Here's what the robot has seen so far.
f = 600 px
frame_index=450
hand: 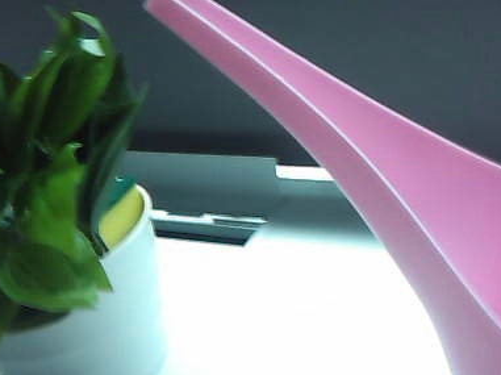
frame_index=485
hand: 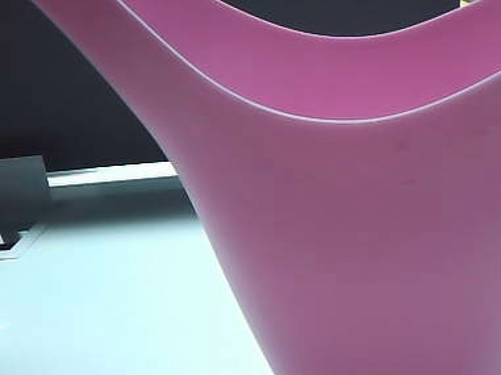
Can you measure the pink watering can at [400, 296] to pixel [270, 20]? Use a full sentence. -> In the real scene, the pink watering can at [400, 296] and pixel [270, 20] are separated by 418 mm, point to point.
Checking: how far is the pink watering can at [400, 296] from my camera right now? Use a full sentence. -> The pink watering can at [400, 296] lies at roughly 189 mm from the camera.
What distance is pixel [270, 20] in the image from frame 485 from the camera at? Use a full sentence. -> Measured from the camera, pixel [270, 20] in the image from frame 485 is 561 mm away.
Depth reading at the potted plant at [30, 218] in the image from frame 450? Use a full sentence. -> In camera coordinates, the potted plant at [30, 218] in the image from frame 450 has a depth of 331 mm.
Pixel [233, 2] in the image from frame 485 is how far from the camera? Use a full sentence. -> From where the picture was taken, pixel [233, 2] in the image from frame 485 is about 560 mm away.
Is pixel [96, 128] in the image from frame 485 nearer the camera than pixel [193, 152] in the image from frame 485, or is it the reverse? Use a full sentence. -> The nearer to the camera, of pixel [96, 128] in the image from frame 485 and pixel [193, 152] in the image from frame 485, is pixel [193, 152] in the image from frame 485.
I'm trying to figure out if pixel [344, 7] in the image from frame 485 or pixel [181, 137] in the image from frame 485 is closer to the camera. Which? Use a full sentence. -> From the camera's viewpoint, the closer of pixel [344, 7] in the image from frame 485 and pixel [181, 137] in the image from frame 485 is pixel [181, 137] in the image from frame 485.
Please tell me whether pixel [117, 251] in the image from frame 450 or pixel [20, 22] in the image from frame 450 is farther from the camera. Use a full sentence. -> Seen from the camera, of pixel [117, 251] in the image from frame 450 and pixel [20, 22] in the image from frame 450 the further one is pixel [20, 22] in the image from frame 450.
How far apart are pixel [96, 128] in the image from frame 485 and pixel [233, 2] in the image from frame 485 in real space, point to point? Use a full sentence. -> The distance separating pixel [96, 128] in the image from frame 485 and pixel [233, 2] in the image from frame 485 is roughly 191 mm.
